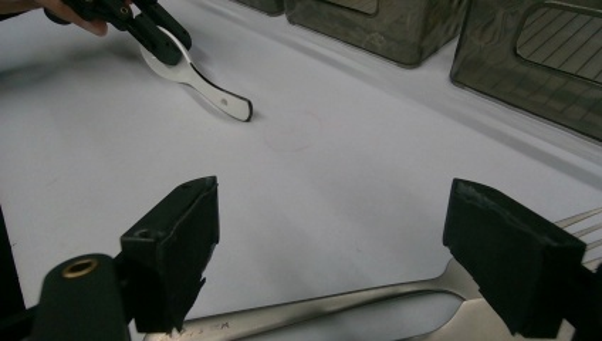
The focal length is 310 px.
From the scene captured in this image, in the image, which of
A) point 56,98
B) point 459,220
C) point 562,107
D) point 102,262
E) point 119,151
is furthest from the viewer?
point 56,98

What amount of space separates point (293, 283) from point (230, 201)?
60 mm

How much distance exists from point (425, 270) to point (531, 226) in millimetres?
75

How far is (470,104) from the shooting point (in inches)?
7.70

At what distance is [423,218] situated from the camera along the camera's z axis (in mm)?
150

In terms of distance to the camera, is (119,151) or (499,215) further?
(119,151)

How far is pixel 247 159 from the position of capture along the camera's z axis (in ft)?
0.631

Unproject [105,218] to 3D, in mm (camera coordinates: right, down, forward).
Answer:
(-115, 28, 181)

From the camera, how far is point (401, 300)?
0.420 feet

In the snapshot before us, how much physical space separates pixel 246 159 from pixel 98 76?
20.3cm

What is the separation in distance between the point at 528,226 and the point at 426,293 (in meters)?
0.073

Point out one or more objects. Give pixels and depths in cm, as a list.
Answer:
- fork (368, 294): 13.0 cm

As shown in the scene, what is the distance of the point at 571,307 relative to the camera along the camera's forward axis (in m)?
0.061

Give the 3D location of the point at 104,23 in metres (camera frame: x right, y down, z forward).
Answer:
(-0.148, -0.111, 0.231)

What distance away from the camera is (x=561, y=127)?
175mm

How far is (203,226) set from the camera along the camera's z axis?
0.080 metres

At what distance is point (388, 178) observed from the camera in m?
0.168

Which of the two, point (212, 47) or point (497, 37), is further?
point (212, 47)
